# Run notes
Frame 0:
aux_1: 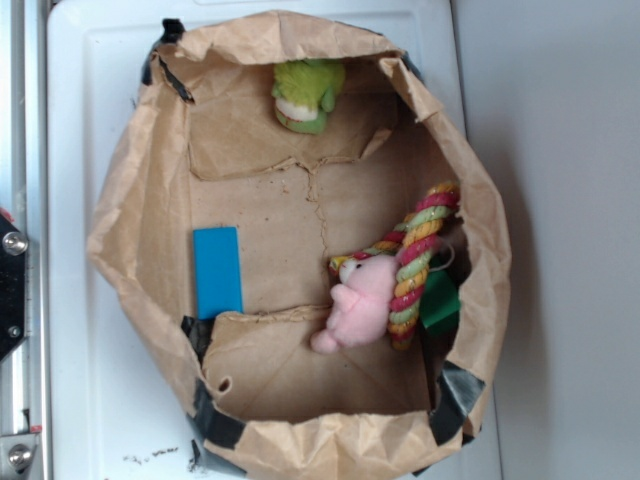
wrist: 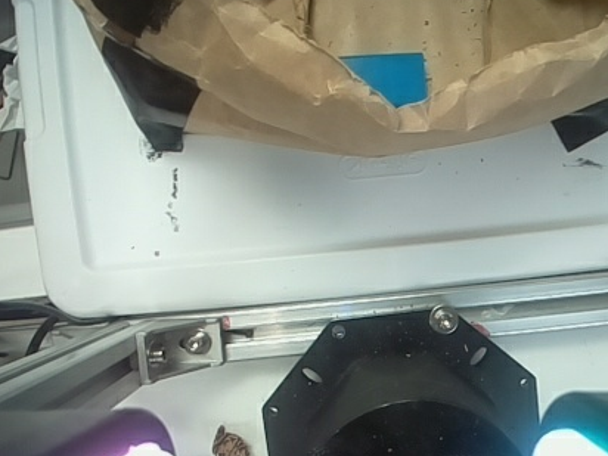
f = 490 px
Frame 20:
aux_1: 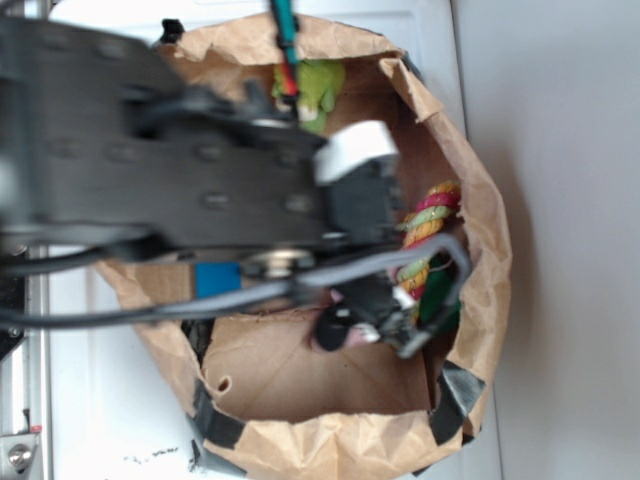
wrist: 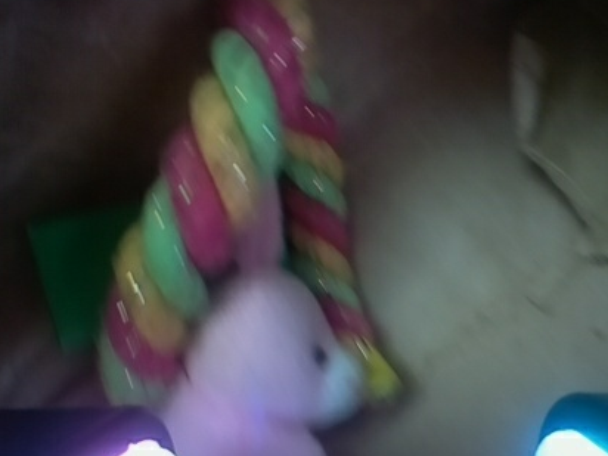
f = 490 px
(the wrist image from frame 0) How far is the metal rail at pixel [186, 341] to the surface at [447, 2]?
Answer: 243 millimeters
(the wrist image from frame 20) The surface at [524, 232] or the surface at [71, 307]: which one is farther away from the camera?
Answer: the surface at [524, 232]
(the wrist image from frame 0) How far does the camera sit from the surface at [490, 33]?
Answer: 267 millimeters
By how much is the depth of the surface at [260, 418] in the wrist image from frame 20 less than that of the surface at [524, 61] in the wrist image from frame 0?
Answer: 51 millimeters
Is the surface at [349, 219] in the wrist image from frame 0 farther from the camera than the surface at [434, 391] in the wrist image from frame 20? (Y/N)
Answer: Y
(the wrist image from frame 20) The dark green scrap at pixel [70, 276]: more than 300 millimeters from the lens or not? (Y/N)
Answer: N
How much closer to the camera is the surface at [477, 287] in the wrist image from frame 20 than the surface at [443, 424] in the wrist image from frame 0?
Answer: 54 millimeters
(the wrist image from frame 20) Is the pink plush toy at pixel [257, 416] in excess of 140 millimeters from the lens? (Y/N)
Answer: N
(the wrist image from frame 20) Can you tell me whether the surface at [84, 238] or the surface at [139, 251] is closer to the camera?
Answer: the surface at [139, 251]
